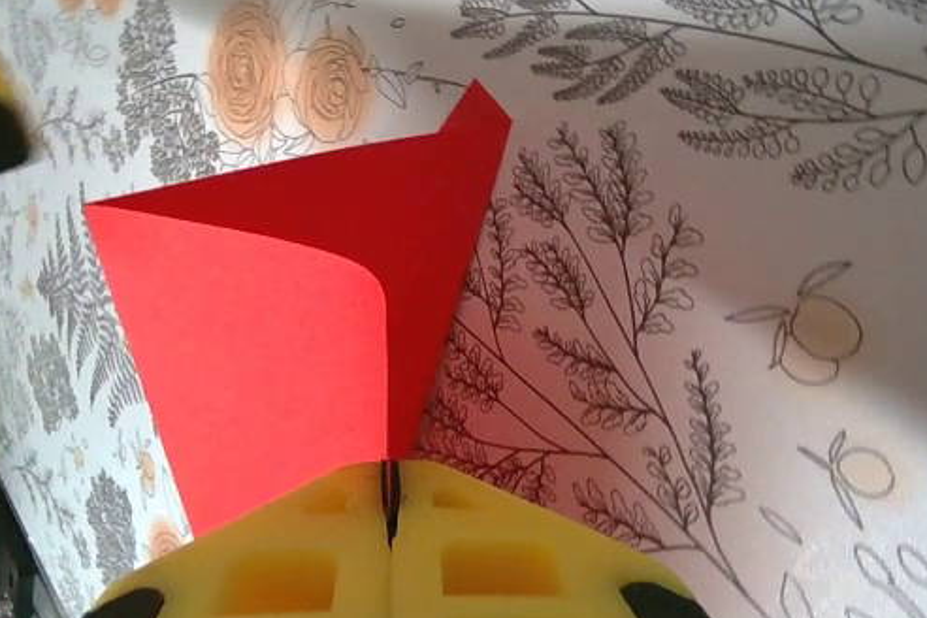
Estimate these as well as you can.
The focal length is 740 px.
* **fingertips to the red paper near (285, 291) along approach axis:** 1.4 inches.
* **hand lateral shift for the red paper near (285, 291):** Left by 0.6 inches.
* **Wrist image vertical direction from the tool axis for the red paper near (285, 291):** Up.
